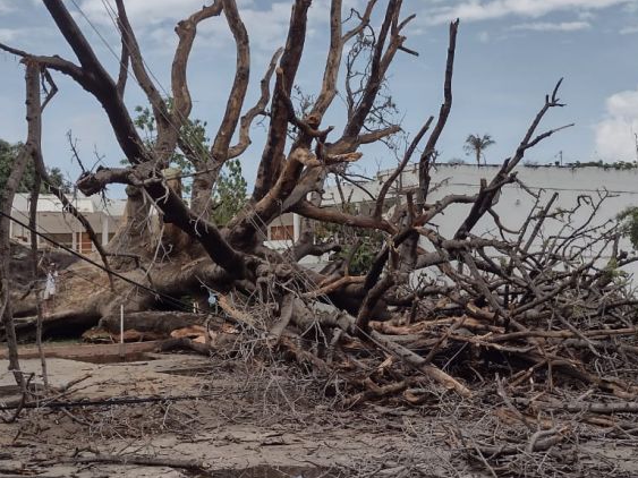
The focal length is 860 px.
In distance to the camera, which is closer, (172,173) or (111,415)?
(111,415)

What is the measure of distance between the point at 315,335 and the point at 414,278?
168 inches

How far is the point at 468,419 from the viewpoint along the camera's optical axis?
809cm

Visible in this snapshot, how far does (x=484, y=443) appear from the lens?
269 inches

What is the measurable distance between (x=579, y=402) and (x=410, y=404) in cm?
167

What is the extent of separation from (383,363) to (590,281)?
3538 mm

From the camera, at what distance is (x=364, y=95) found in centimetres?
1443

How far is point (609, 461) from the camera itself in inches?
264

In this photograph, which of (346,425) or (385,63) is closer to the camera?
(346,425)

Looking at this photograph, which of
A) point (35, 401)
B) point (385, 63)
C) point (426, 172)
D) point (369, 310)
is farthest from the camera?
point (385, 63)

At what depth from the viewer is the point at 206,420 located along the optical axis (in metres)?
8.44

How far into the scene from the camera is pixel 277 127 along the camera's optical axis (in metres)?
12.3

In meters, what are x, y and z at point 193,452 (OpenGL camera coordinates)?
(-1.07, -1.81, -7.31)

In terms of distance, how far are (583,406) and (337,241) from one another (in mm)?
8076

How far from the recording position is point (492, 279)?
1216 cm

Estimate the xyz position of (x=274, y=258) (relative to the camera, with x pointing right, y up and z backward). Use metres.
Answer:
(-0.66, -0.29, -12.81)

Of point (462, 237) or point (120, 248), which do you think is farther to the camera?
point (120, 248)

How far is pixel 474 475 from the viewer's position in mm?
6351

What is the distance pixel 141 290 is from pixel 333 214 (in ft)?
19.0

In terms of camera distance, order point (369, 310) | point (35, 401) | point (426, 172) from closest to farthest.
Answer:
point (35, 401) → point (369, 310) → point (426, 172)

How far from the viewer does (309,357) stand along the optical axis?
9.56 metres

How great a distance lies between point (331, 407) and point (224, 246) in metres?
4.06

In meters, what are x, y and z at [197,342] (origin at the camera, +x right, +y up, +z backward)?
(-2.04, -1.74, -14.50)
